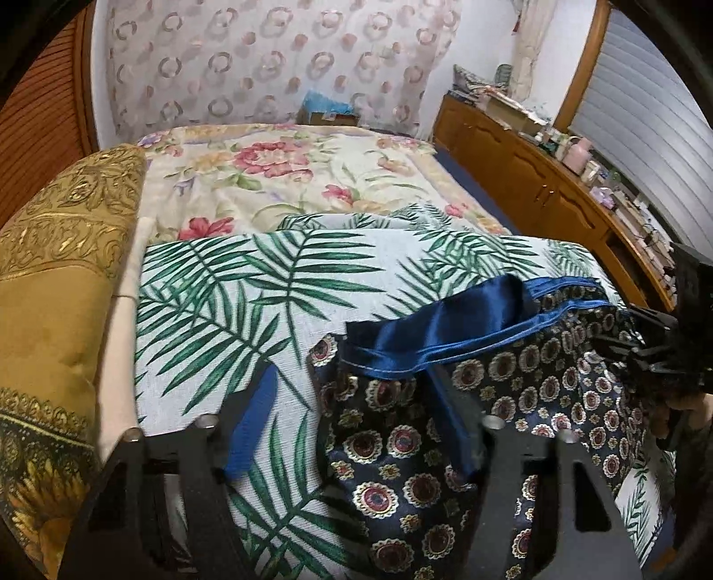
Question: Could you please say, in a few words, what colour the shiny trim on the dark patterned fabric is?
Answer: Bright, deep blue

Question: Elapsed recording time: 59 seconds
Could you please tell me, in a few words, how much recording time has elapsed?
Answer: 59 seconds

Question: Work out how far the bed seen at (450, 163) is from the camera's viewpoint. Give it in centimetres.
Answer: 110.1 cm

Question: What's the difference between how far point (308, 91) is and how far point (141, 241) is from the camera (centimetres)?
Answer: 121.5 cm

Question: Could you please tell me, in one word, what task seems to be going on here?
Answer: Folding

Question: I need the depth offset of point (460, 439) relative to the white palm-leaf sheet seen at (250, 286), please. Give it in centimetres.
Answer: -8.1 cm

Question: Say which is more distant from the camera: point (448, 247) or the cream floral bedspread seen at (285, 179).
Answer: the cream floral bedspread seen at (285, 179)

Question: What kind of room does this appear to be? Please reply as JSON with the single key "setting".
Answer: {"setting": "bedroom"}

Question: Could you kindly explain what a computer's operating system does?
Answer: An operating system manages a computer's hardware and lets other programs run on it.

